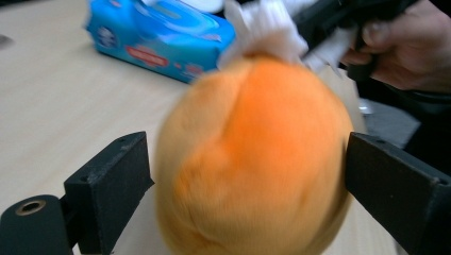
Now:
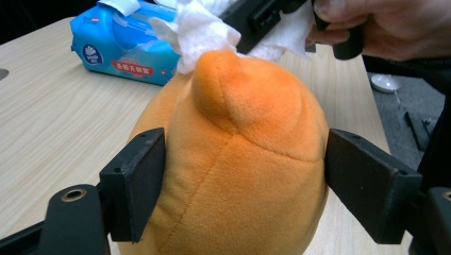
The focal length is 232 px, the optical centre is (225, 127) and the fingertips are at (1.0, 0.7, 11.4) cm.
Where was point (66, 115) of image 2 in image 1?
[77, 93]
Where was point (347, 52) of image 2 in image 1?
[356, 73]
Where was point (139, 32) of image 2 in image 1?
[159, 23]
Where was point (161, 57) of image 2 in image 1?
[178, 51]
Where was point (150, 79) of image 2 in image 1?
[163, 70]
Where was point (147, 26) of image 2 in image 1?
[167, 19]
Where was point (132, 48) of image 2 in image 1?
[153, 38]
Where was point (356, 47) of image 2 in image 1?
[367, 70]
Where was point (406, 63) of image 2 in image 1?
[404, 92]
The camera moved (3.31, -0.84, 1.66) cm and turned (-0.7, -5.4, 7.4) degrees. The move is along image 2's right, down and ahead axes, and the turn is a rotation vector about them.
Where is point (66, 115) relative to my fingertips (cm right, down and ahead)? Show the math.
Same point in image 1: (77, 93)
Lens distortion: small
Without the rotation = (77, 93) rotated by (0.7, 5.4, -7.4) degrees = (103, 109)
Disparity in x = 103 - 66 = 37 px
Pixels from centre = 103 - 225 = -122 px
Depth = (focal length × move right - pixels from centre × move ahead) / disparity = (232 × 3.31 - (-122) × 1.66) / 37 = (767.92 - (-202.52)) / 37 = 970.44 / 37 = 26.2 cm
Right of the camera ≈ -18.2 cm
Down from the camera ≈ -1.4 cm
From the fingertips = (right, down, depth) - fingertips = (-18.2, -1.4, 26.2) - (1.0, 0.7, 11.4) = (-19.2, -2.1, 14.8) cm
Between the fingers? no
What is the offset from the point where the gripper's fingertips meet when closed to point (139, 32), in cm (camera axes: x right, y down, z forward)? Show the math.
Same point in image 1: (159, 23)
Lens distortion: small
Without the rotation = (159, 23) rotated by (0.7, 5.4, -7.4) degrees = (169, 30)
Disparity in x = 169 - 139 = 30 px
Pixels from centre = 169 - 225 = -56 px
Depth = (focal length × move right - pixels from centre × move ahead) / disparity = (232 × 3.31 - (-56) × 1.66) / 30 = (767.92 - (-92.96)) / 30 = 860.88 / 30 = 28.7 cm
Right of the camera ≈ -10.7 cm
Down from the camera ≈ -11.9 cm
From the fingertips = (right, down, depth) - fingertips = (-10.7, -11.9, 28.7) - (1.0, 0.7, 11.4) = (-11.7, -12.6, 17.3) cm
Between the fingers? no
